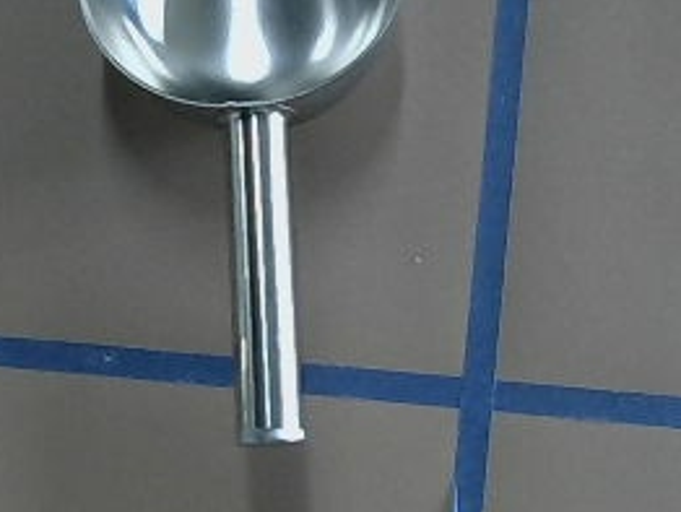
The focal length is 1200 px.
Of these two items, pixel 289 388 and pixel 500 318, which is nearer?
pixel 289 388

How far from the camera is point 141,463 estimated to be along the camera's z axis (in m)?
0.383

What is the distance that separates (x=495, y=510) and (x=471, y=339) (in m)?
0.054

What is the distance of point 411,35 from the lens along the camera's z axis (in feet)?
1.287

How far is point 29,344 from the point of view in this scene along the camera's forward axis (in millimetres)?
389

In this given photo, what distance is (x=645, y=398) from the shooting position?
1.231 feet

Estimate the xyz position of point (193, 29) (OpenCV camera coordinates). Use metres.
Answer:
(-0.045, -0.069, 0.370)

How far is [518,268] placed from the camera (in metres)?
0.382

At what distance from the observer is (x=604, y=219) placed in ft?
1.253

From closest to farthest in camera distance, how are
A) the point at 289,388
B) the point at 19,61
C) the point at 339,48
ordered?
the point at 289,388 → the point at 339,48 → the point at 19,61

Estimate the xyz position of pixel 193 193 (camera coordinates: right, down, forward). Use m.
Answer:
(-0.047, -0.020, 0.391)

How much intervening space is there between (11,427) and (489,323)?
15.7 centimetres

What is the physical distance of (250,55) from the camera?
0.368 m

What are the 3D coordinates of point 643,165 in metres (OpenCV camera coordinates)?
(0.096, -0.029, 0.383)

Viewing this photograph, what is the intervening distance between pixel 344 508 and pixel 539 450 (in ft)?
0.210

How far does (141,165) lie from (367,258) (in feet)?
0.261

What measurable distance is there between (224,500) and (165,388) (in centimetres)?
4.1

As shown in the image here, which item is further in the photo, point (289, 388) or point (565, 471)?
point (565, 471)

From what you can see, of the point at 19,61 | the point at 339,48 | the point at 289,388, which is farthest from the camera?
the point at 19,61

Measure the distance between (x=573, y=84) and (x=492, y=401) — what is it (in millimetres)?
105

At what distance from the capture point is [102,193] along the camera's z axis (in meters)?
0.393

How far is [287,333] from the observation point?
33.2 centimetres

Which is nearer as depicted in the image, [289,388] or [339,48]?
[289,388]
